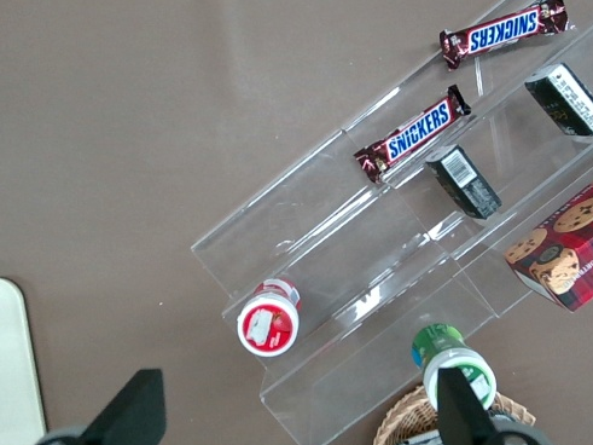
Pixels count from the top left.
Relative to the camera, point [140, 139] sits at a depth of 59.2 centimeters.
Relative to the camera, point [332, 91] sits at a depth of 57.3 centimeters.
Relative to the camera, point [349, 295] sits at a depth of 60.1 centimeters.
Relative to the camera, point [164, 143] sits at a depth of 59.2 centimeters.
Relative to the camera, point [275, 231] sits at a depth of 59.3 centimeters.
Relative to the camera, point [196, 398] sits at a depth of 62.9 centimeters.
